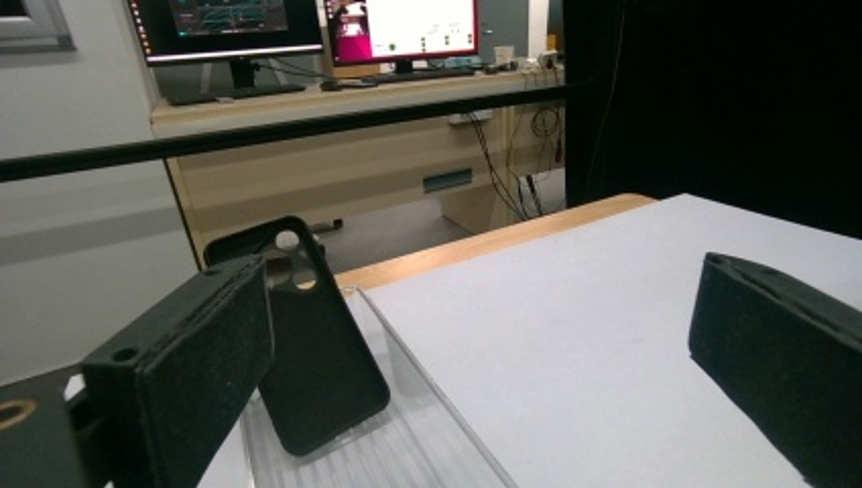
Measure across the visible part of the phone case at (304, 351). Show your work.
Real size ≈ 16.4 cm
Edges: (248, 229), (342, 432)
Apparent size = sqrt((342 - 248)^2 + (432 - 229)^2) = 224 px
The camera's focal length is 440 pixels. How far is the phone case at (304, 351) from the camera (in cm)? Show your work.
Depth = focal length * real size / apparent size = 440 * 16.4 / 224 = 32.2 cm
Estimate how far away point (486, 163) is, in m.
1.73
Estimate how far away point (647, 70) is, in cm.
141.6
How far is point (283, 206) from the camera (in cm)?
144.7
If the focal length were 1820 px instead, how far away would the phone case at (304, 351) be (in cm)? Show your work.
Depth = focal length * real size / apparent size = 1820 * 16.4 / 224 = 133.2 cm
